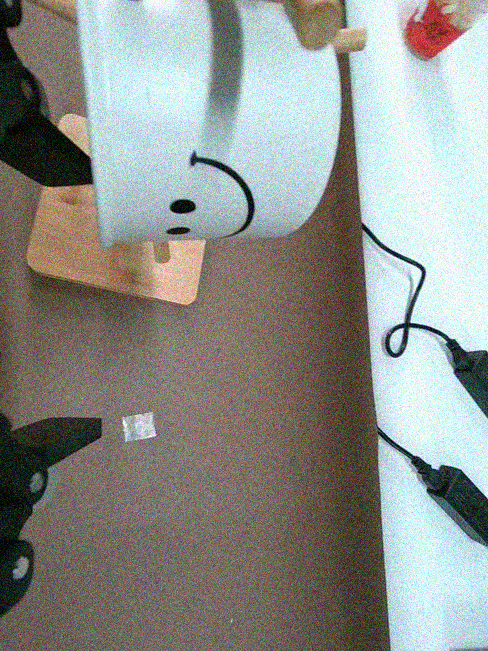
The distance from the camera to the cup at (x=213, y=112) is 123 mm.
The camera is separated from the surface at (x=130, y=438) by 372 mm.
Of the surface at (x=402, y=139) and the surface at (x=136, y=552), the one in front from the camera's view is the surface at (x=136, y=552).
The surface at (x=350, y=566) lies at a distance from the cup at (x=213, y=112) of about 485 mm.
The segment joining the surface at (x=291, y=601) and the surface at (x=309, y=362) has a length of 255 mm.
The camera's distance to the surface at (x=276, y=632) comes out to 404 mm.
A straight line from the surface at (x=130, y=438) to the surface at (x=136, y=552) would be 105 mm long.
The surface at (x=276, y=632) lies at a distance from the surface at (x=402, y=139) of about 633 mm.
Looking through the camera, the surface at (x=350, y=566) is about 444 mm away.
